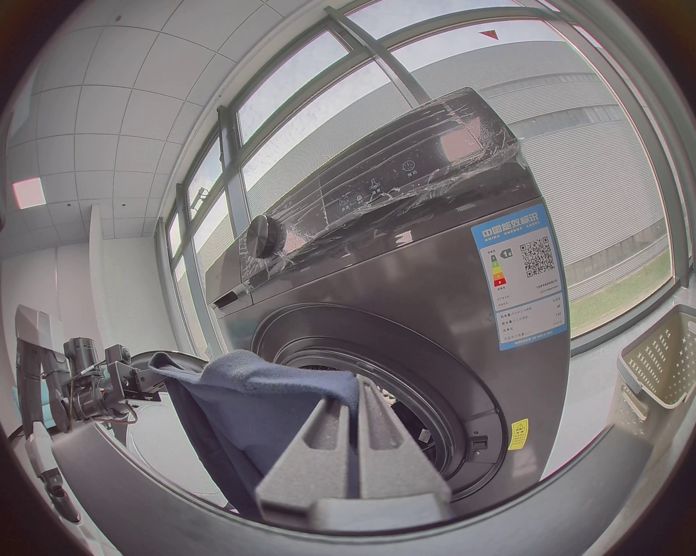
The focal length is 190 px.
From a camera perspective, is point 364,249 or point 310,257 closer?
point 364,249

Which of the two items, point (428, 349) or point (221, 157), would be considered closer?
point (428, 349)

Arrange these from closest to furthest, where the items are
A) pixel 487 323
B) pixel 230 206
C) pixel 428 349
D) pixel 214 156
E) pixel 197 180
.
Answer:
pixel 487 323 < pixel 428 349 < pixel 230 206 < pixel 214 156 < pixel 197 180

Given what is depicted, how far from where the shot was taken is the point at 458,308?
0.145 meters

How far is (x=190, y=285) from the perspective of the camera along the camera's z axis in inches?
82.74

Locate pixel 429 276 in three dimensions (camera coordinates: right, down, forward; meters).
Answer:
(0.068, -0.001, 0.153)

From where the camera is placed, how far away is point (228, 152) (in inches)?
53.95

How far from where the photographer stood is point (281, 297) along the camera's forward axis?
0.810 ft

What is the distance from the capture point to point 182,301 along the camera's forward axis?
2638mm

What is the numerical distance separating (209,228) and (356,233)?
2.378 meters

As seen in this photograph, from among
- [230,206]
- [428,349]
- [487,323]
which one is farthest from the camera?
[230,206]

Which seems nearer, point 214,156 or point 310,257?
point 310,257

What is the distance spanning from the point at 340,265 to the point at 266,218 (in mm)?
117

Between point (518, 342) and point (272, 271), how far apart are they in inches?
11.06

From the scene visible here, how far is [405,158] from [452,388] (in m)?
0.225

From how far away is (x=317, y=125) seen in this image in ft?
3.436

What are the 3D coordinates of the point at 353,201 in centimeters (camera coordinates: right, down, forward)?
(0.4, -6.9, 16.7)

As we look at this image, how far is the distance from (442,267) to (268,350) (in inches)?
12.11

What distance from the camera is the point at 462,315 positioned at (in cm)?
14.4

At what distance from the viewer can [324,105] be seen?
3.266 feet

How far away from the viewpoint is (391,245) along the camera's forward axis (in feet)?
0.536

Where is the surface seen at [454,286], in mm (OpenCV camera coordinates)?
(87, 8, 144)

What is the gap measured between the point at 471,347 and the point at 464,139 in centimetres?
17.4
